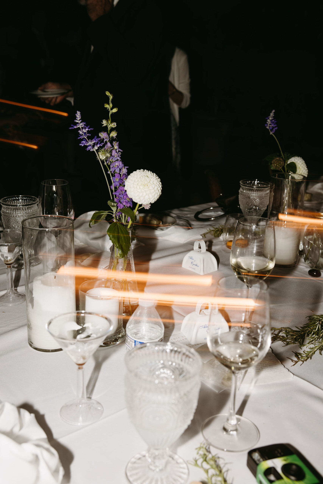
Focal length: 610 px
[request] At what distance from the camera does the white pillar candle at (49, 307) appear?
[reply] Estimated at 35.6 in.
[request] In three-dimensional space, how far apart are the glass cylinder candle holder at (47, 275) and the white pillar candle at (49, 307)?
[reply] I'd say 2.0 in.
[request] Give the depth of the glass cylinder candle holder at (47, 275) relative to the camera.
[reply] It's 36.3 in away.
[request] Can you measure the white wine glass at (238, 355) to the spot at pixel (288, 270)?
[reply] Somewhere around 20.6 in.
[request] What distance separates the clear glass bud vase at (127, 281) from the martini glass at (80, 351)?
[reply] That's roughly 10.2 in.
